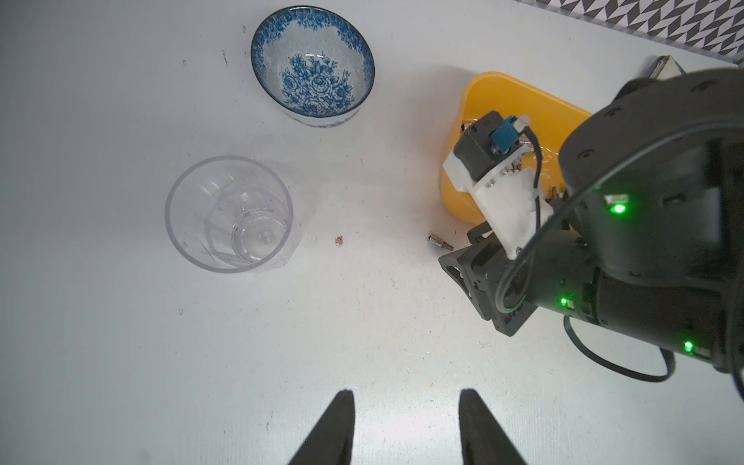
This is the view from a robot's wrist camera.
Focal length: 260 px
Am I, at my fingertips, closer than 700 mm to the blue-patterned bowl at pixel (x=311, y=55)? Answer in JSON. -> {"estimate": true}
